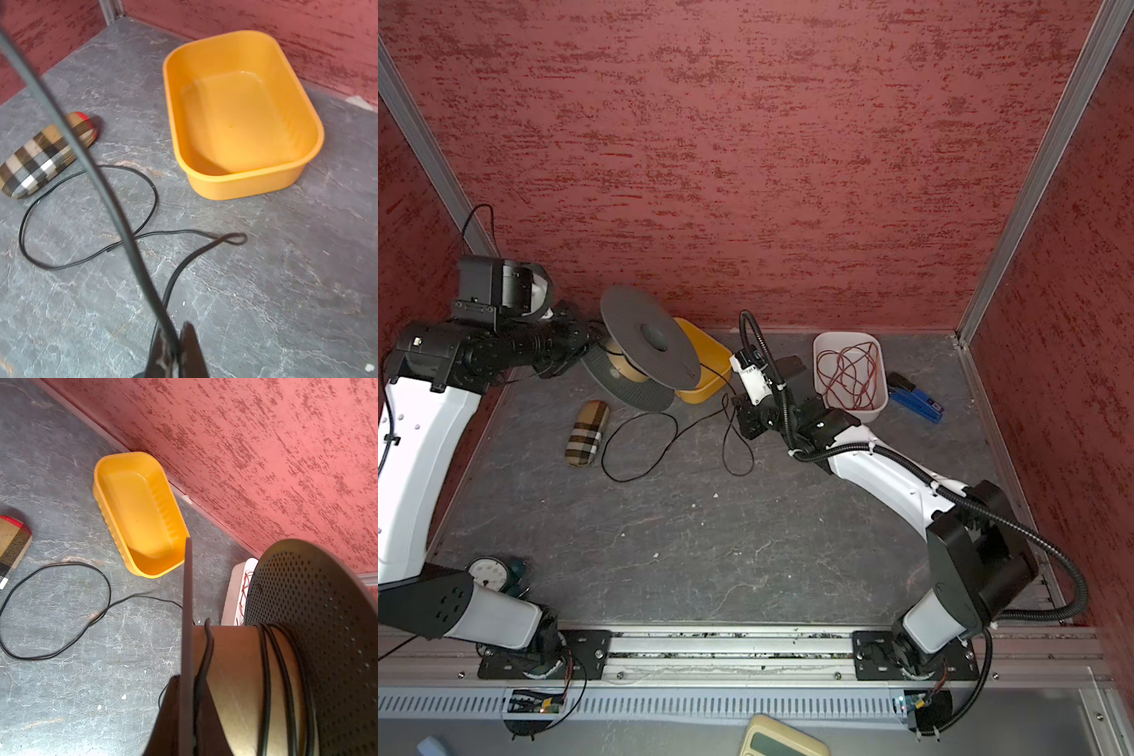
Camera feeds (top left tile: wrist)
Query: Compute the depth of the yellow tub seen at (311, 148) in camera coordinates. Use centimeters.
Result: Its depth is about 32 centimeters.
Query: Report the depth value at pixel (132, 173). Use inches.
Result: Approximately 15 inches.
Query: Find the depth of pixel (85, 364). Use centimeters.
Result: It's roughly 27 centimeters from the lens.
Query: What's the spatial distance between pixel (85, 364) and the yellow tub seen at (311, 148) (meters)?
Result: approx 0.32 meters
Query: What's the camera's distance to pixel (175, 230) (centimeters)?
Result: Roughly 34 centimeters.
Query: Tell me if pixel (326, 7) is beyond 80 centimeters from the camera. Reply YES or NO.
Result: NO.
